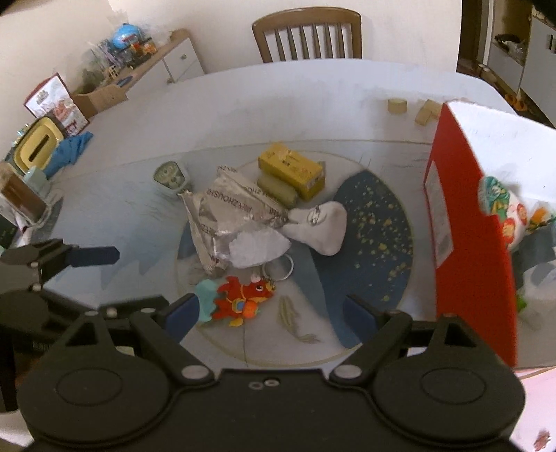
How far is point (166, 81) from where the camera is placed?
2.764 ft

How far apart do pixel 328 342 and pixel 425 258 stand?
0.403 feet

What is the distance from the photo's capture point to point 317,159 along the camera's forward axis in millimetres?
310

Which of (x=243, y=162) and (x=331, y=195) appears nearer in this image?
(x=331, y=195)

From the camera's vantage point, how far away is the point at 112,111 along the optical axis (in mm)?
612

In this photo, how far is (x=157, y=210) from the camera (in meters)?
0.33

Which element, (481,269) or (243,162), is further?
(243,162)

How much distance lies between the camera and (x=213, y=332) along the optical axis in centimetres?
22.6

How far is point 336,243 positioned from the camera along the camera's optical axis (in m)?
0.23

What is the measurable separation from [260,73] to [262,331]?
50.9 cm

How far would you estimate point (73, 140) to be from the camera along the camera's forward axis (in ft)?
1.66

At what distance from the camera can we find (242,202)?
25.0cm

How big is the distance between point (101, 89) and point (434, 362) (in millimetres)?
950

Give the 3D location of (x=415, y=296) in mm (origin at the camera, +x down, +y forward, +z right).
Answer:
(53, 203, 127)

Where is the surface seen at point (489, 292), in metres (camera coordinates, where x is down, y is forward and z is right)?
(0.032, 0.107, 0.124)

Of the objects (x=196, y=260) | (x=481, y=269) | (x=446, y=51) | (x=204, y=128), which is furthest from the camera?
(x=446, y=51)

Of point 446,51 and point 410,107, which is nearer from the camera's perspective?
point 410,107

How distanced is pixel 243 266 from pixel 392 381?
0.19 metres

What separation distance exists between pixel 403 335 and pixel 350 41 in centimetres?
125.4

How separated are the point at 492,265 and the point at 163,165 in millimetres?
396

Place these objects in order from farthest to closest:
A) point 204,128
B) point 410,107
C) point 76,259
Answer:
point 204,128 → point 410,107 → point 76,259

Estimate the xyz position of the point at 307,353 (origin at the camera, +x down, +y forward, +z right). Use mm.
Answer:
(97, 201, 29)

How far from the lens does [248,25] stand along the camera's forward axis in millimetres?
891
